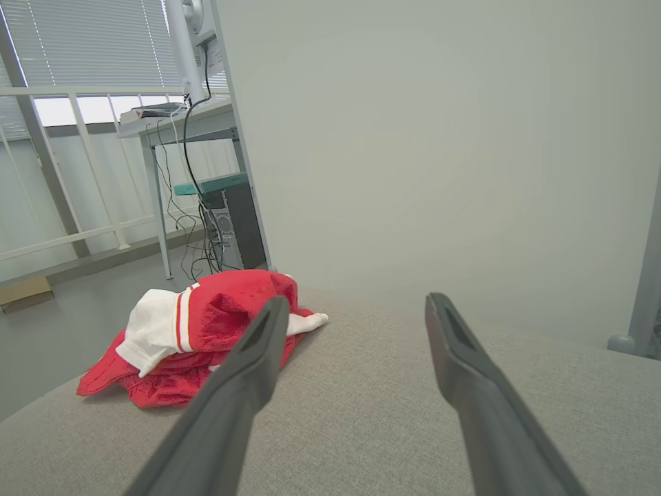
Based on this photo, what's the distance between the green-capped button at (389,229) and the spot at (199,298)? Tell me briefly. I don't see any green-capped button in this image.
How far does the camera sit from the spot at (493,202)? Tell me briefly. 0.600 m.
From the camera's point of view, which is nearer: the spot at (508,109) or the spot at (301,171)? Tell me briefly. The spot at (508,109) is nearer.
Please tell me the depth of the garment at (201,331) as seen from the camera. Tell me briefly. I'd say 0.309 m.
